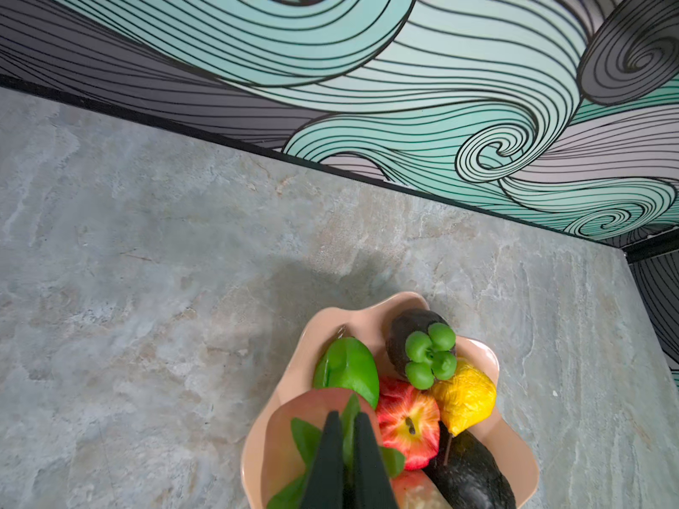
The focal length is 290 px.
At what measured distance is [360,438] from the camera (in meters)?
0.078

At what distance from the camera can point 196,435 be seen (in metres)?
0.228

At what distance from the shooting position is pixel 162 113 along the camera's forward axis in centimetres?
33.0

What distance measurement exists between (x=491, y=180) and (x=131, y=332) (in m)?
0.484

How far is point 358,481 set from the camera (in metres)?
0.065

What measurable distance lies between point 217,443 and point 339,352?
0.122 m

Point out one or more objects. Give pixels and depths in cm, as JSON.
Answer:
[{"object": "strawberry", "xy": [316, 403], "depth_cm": 11.3}, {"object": "fruit bowl", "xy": [329, 317], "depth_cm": 23.7}]

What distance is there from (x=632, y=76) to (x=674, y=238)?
17.64 inches

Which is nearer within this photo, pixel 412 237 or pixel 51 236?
pixel 51 236

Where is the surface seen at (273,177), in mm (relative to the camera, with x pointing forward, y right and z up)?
(342, -78, 85)

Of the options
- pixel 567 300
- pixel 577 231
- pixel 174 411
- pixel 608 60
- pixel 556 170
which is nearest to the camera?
pixel 174 411

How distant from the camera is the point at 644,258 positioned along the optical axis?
1.949 feet

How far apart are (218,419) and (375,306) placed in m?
0.161

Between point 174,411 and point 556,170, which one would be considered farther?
point 556,170

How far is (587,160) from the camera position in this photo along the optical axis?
40.6cm

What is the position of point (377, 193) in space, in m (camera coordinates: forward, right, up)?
(0.391, 0.052, 0.077)

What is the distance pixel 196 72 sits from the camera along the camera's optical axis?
0.968 feet

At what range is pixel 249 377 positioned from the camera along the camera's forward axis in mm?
257
